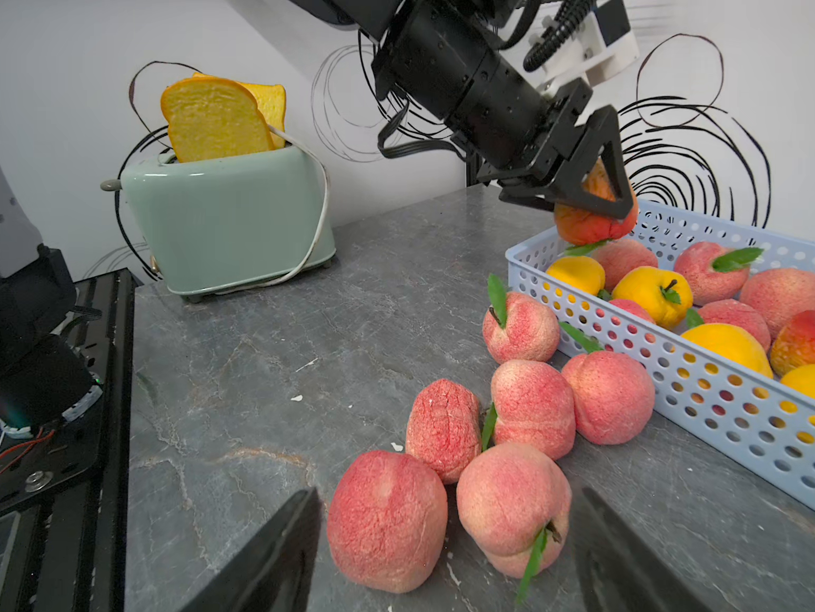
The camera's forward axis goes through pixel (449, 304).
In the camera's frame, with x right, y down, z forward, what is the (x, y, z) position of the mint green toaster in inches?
[-10.9, -4.0, 17.7]
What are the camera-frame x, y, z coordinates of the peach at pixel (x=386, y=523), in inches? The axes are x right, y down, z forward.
[-1.2, 4.4, 7.6]
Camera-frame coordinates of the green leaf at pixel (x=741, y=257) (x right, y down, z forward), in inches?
[12.3, -1.7, 14.6]
